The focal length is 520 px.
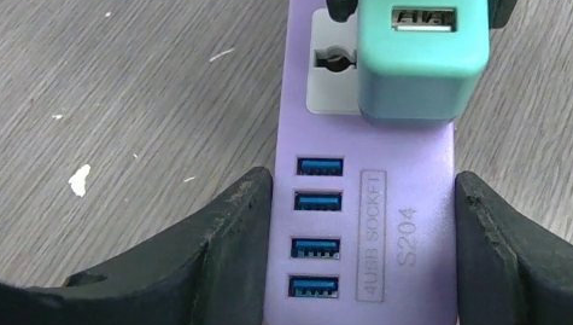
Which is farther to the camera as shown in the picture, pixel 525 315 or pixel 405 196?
pixel 405 196

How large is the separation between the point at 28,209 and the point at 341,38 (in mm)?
119

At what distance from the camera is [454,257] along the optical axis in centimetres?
12.8

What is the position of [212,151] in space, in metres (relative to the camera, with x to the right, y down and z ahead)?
(-0.024, -0.004, 0.184)

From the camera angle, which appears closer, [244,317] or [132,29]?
[244,317]

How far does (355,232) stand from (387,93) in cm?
4.3

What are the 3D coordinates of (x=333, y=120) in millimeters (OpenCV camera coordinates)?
(13, -12, 144)

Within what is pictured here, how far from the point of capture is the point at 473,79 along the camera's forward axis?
97 mm

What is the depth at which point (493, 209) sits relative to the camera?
0.348 feet

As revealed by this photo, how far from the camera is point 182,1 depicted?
20.8 centimetres

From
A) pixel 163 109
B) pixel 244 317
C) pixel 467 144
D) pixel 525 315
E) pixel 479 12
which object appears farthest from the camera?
pixel 163 109

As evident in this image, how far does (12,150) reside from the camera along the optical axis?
0.643 ft

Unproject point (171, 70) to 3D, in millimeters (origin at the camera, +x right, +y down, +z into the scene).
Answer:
(-41, -34, 198)

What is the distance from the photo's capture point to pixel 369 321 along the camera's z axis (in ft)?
0.418

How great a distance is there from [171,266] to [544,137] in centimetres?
13.6

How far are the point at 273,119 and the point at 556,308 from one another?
134 mm

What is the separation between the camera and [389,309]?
0.417ft

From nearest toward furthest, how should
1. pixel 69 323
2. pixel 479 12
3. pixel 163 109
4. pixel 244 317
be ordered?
pixel 69 323
pixel 479 12
pixel 244 317
pixel 163 109

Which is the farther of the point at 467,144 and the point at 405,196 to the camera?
the point at 467,144

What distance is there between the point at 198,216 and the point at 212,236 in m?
0.013

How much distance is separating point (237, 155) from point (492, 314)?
10.9cm

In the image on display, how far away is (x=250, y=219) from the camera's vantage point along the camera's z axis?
121 mm

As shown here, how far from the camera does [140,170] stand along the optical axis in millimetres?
186
